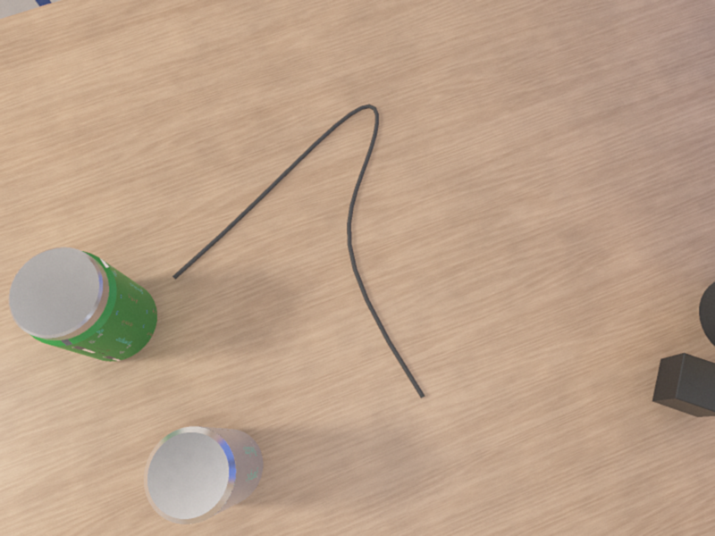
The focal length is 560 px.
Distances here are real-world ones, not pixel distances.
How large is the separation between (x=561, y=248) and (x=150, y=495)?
0.436m

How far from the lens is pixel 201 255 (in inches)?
22.39

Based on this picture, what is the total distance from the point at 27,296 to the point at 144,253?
0.147 metres

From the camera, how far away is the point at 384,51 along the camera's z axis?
2.106ft

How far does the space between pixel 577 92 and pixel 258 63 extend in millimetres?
363

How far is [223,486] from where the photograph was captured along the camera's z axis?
39.2cm

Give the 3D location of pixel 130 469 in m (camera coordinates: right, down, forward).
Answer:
(-0.208, 0.185, 0.511)

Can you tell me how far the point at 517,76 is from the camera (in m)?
0.630

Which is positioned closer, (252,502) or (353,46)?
(252,502)

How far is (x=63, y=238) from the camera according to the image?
22.77 inches

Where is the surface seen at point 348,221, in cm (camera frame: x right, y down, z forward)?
(-1.0, -4.8, 57.6)

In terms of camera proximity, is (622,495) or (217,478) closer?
(217,478)

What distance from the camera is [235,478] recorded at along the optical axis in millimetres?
398

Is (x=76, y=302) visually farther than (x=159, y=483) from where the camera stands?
Yes

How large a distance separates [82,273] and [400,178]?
0.322 m

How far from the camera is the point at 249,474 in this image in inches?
17.61

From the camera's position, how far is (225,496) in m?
0.392
